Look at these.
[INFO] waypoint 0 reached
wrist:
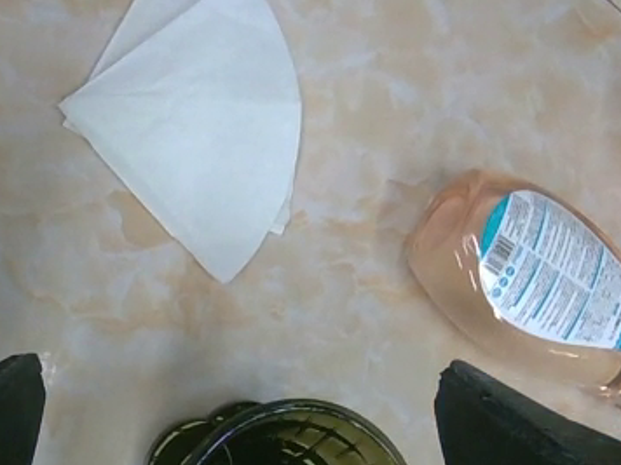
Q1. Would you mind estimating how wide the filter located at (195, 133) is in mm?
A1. roughly 120 mm

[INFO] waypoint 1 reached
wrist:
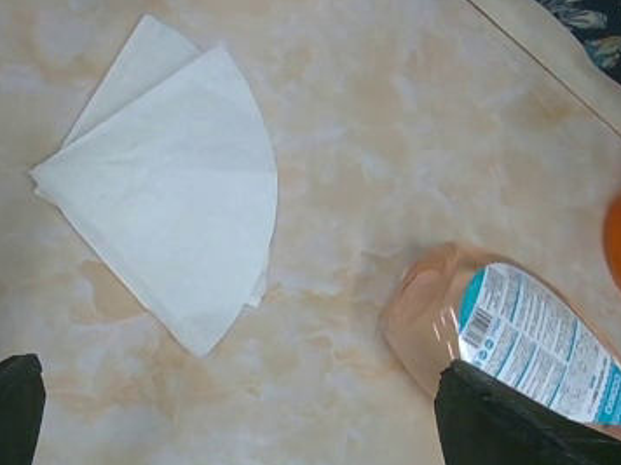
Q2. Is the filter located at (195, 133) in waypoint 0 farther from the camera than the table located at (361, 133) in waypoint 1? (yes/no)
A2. no

